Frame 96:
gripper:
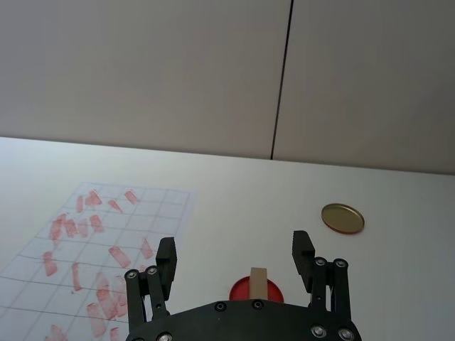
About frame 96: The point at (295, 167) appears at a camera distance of 22 inches.
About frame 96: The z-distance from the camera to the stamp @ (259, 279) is 12 inches.
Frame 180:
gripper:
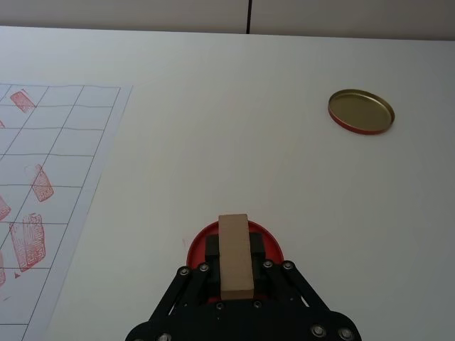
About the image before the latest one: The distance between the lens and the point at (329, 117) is 21 inches.
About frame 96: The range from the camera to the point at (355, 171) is 22 inches.
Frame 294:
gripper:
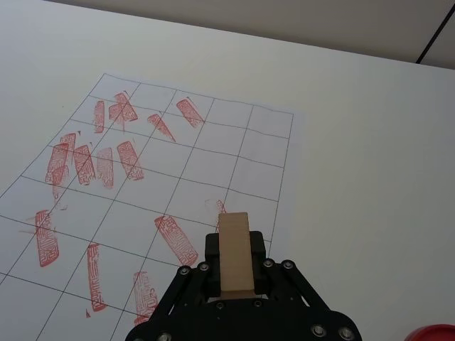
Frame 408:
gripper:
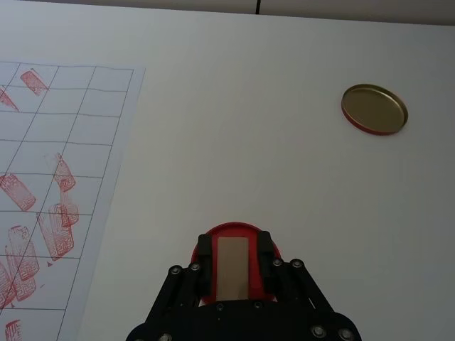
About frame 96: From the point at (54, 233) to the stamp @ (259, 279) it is 12 inches.
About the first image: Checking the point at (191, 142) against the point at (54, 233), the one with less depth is the point at (54, 233).
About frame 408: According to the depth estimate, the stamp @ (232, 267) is 6 inches from the camera.
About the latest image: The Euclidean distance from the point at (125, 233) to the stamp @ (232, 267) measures 4 inches.
